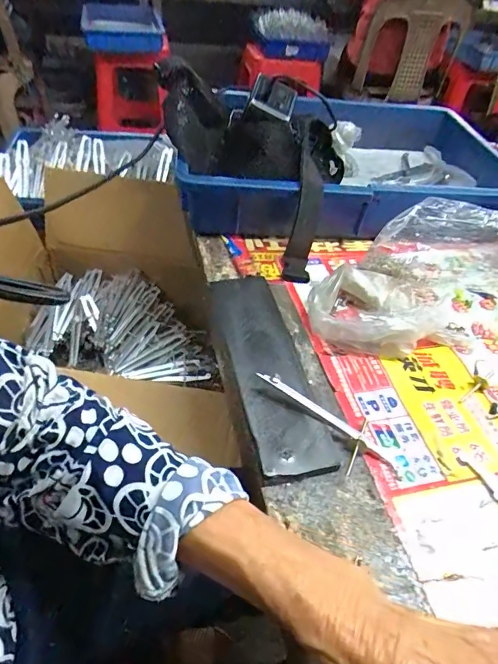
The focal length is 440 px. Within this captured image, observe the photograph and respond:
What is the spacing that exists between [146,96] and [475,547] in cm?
257.5

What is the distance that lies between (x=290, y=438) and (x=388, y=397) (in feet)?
0.344

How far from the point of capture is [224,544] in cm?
21.8

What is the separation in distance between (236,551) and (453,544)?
0.543 ft

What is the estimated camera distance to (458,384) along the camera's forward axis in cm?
39.1

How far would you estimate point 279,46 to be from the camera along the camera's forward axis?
96.72 inches

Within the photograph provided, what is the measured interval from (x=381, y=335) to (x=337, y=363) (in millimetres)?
46

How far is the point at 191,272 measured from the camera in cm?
78.8

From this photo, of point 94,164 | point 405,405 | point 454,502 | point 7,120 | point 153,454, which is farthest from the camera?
point 7,120

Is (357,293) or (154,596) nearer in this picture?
(154,596)

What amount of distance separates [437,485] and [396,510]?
0.041m

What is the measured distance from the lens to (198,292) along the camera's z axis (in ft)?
2.583

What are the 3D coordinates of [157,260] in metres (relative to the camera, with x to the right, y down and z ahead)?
(-0.170, -0.133, 0.813)

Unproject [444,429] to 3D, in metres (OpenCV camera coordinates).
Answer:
(0.159, 0.079, 0.357)

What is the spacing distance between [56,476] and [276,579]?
12.7cm

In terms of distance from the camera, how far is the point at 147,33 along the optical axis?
86.74 inches

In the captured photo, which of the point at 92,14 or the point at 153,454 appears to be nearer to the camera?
the point at 153,454

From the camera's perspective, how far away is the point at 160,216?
30.49 inches

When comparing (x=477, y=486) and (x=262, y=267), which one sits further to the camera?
(x=262, y=267)

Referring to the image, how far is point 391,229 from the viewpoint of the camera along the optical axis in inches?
16.59

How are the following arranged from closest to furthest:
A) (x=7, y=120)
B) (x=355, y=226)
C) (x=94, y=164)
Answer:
(x=355, y=226)
(x=94, y=164)
(x=7, y=120)

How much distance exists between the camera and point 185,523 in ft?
0.726

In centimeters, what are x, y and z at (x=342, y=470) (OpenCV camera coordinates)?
(6.8, 10.1, 31.9)
